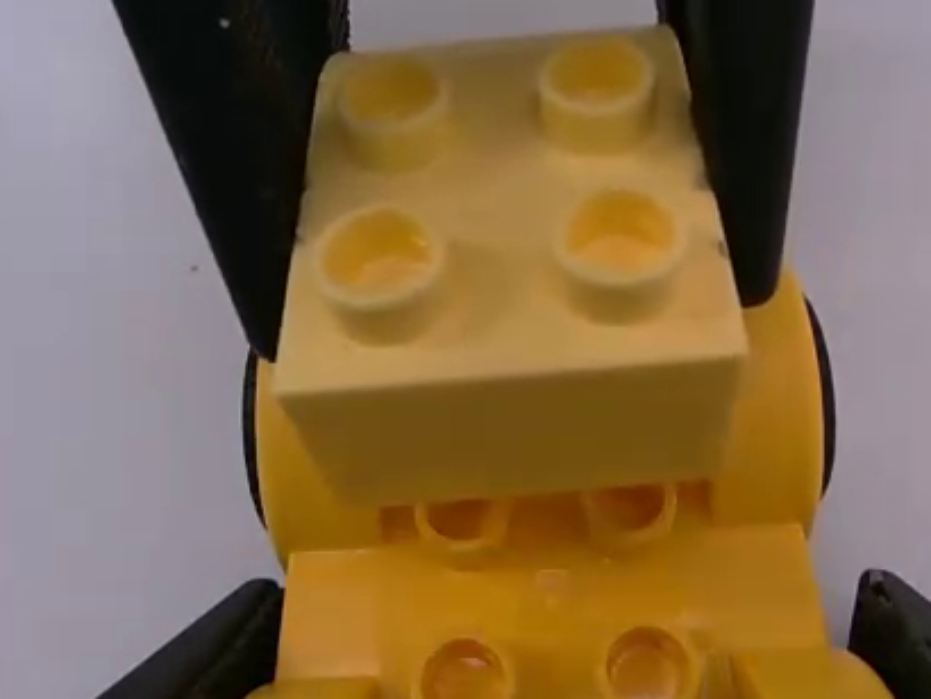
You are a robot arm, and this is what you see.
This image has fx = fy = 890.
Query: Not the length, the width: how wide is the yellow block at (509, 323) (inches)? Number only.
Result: 1.3
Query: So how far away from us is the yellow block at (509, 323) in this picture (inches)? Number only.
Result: 2.5
